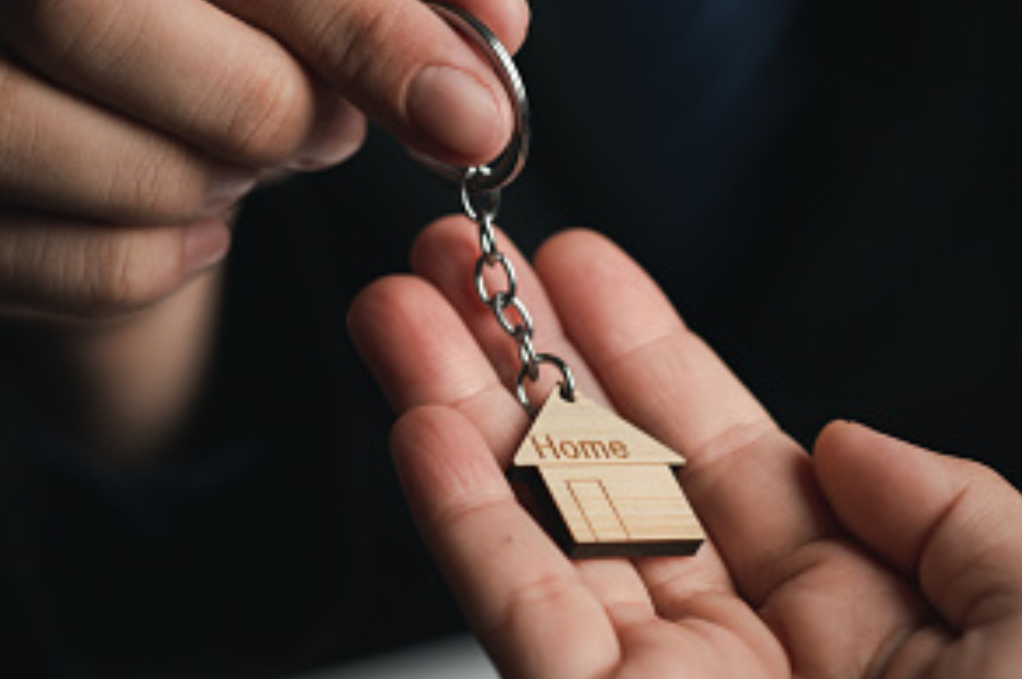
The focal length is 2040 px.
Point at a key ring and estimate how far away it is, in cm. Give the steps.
Location: (516, 99)
Edges: (477, 19), (495, 187)
Size in pixels = √((495 − 477)² + (187 − 19)²) = 169 px
Actual size ≈ 2.7 cm
Distance from the camera = focal length × actual size ÷ size in pixels = 2040 × 2.7 ÷ 169 = 32.6 cm
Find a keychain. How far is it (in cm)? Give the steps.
Location: (568, 432)
Edges: (435, 5), (624, 551)
Size in pixels = √((624 − 435)² + (551 − 5)²) = 578 px
Actual size ≈ 9.0 cm
Distance from the camera = focal length × actual size ÷ size in pixels = 2040 × 9.0 ÷ 578 = 31.8 cm
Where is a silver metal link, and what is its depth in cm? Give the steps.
Location: (509, 288)
Edges: (467, 169), (537, 411)
Size in pixels = √((537 − 467)² + (411 − 169)²) = 252 px
Actual size ≈ 4.2 cm
Distance from the camera = focal length × actual size ÷ size in pixels = 2040 × 4.2 ÷ 252 = 34.0 cm
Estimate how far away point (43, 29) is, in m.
0.31
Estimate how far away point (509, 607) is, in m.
0.29
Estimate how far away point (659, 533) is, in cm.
31.3
